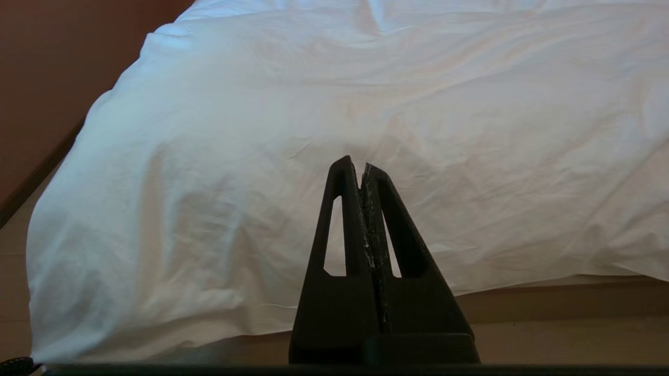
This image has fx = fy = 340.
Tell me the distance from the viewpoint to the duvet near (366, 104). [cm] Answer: about 38.6cm
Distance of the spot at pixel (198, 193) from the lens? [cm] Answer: about 36.3cm
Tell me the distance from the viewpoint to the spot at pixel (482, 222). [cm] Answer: about 36.5cm
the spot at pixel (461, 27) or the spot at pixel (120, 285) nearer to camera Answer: the spot at pixel (120, 285)
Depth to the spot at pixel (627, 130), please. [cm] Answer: about 36.5cm
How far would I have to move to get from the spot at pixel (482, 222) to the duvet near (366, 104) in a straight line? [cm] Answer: about 18.2cm
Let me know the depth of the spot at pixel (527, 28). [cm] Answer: about 52.2cm
